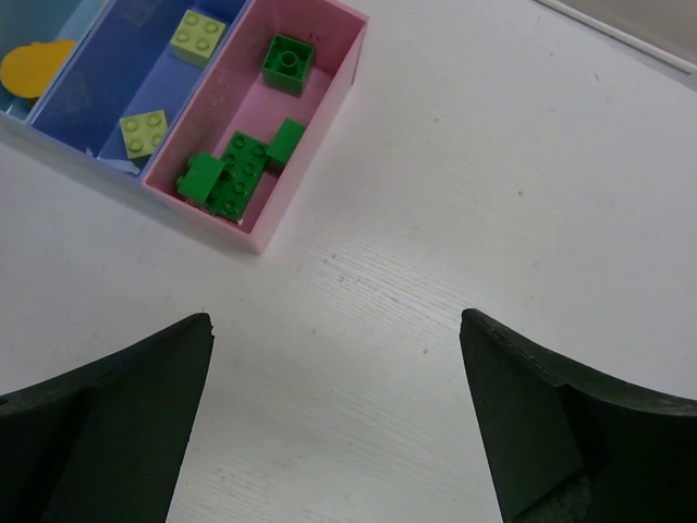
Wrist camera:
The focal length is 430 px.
tool tip to the periwinkle bin located at (x=124, y=71) (inches) = 11
depth of the lime brick located at (x=197, y=37) (inches) = 13
gripper advance to level with the pink bin located at (x=233, y=100) (inches) = 9
required lateral move for the pink bin located at (x=233, y=100) = left
